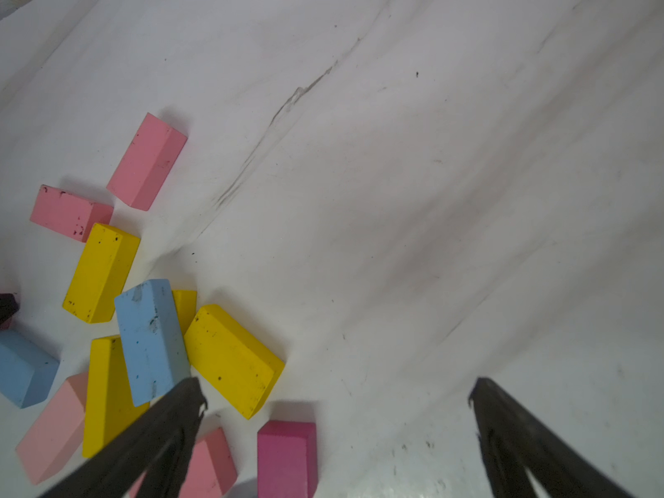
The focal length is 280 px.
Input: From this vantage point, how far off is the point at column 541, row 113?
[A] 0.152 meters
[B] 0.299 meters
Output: A
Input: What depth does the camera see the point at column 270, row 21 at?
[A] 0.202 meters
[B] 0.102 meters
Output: A
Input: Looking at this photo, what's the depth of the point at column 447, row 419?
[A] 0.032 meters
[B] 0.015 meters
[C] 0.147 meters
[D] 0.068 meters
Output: C
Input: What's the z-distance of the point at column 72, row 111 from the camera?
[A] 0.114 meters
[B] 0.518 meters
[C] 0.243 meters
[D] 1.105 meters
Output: C
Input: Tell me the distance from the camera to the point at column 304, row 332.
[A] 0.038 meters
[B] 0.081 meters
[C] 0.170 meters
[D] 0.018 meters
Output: C
